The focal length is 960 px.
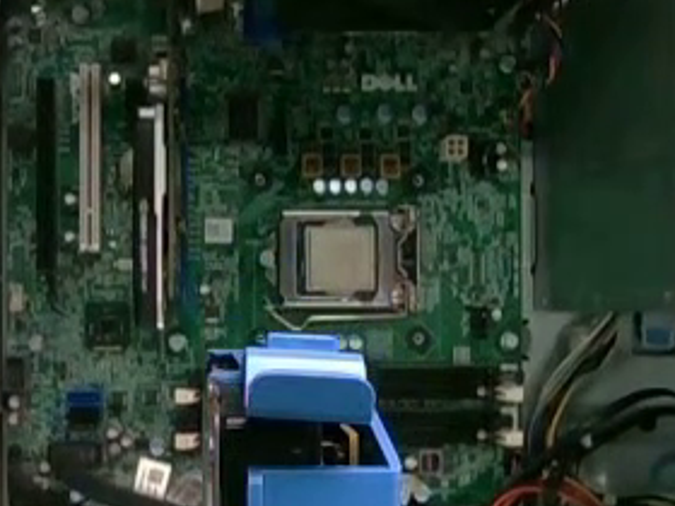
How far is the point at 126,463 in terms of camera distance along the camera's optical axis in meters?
0.427

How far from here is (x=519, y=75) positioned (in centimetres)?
47.1

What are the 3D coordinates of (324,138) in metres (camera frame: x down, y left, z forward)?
(-0.053, 0.007, 0.456)

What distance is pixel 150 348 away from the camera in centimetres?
43.7

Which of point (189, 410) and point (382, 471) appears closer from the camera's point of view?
point (382, 471)

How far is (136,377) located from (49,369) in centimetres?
4.1

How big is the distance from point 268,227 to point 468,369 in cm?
11.4

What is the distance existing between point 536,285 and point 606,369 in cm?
5.3

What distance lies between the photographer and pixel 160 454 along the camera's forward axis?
42.8 centimetres

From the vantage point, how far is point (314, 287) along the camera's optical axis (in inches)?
17.53

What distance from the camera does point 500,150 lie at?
0.457m

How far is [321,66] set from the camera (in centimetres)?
45.8

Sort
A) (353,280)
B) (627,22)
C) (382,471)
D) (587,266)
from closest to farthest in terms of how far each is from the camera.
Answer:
(382,471) → (627,22) → (587,266) → (353,280)

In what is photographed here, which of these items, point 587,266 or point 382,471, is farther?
point 587,266

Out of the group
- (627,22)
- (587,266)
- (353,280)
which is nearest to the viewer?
(627,22)

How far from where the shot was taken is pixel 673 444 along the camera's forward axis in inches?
18.88

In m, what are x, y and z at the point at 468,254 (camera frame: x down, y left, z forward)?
(0.001, -0.061, 0.462)

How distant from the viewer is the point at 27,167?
434 mm

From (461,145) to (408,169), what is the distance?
27mm

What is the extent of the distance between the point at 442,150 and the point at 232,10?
0.385ft

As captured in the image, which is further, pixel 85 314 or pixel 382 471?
pixel 85 314

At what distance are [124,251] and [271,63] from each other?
112 mm

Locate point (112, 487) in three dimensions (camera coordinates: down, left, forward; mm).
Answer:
(93, 89, 367)
